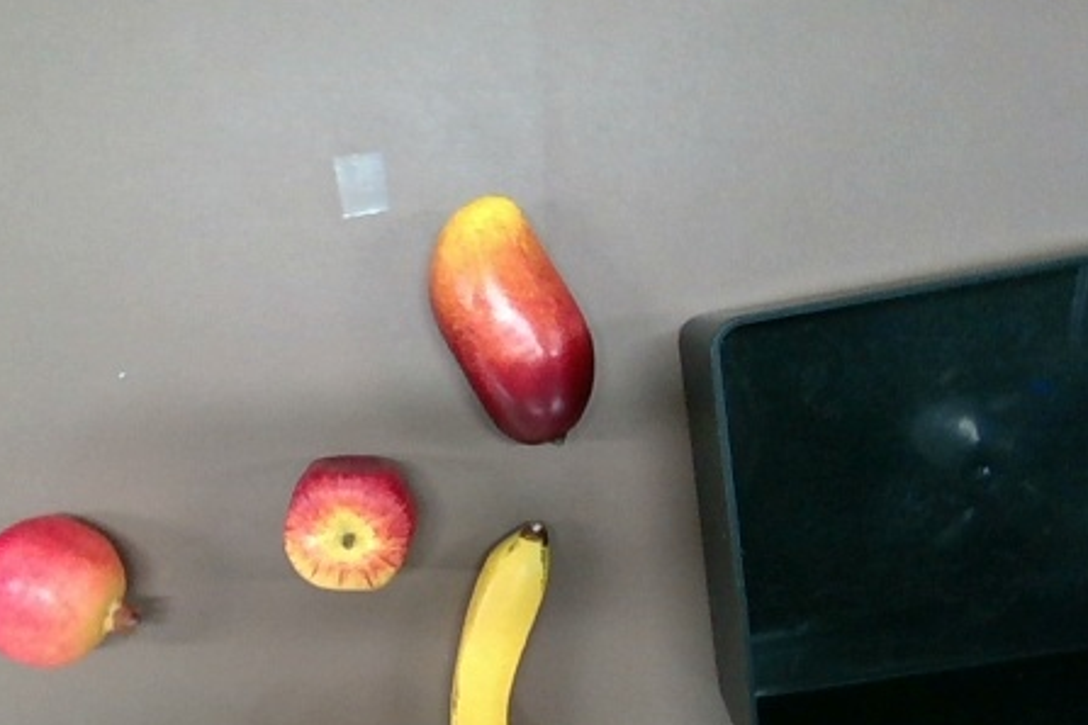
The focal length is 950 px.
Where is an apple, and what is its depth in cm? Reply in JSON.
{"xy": [354, 504], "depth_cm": 45.8}
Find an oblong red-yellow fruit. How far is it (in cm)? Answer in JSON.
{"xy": [509, 319], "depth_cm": 43.9}
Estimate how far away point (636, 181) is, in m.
0.471
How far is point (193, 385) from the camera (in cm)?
50.7
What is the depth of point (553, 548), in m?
0.523
